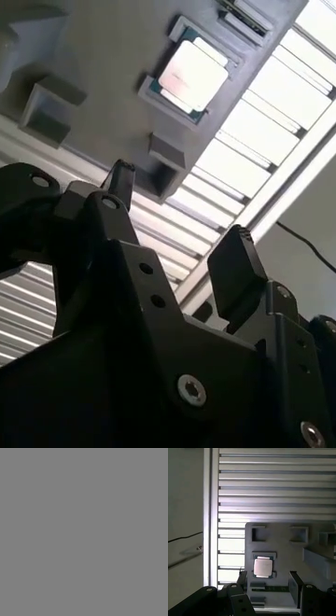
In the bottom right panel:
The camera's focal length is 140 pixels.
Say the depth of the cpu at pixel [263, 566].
32 cm.
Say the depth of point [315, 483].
33 cm.
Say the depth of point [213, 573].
35 cm.
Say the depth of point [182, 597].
122 cm.
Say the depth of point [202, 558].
120 cm.
